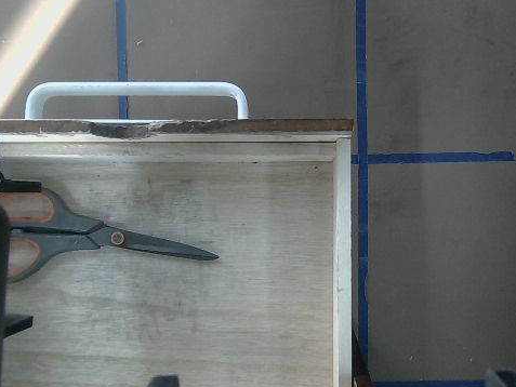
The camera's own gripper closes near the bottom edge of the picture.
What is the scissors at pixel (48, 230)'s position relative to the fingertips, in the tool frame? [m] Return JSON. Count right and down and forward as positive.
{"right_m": -0.206, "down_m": -0.010, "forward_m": 0.235}
